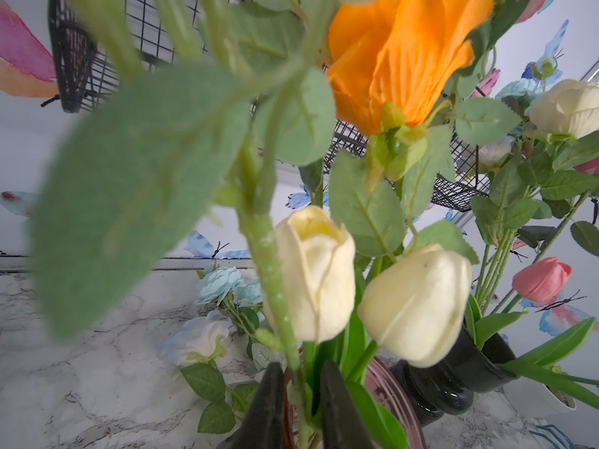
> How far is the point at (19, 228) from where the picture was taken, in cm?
31.8 centimeters
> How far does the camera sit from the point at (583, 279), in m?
0.604 meters
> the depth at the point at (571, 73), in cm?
58.2 centimeters
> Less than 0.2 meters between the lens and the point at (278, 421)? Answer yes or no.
yes
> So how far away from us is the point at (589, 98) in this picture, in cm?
28.3 centimeters
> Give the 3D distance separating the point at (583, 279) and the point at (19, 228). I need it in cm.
108.4 centimeters
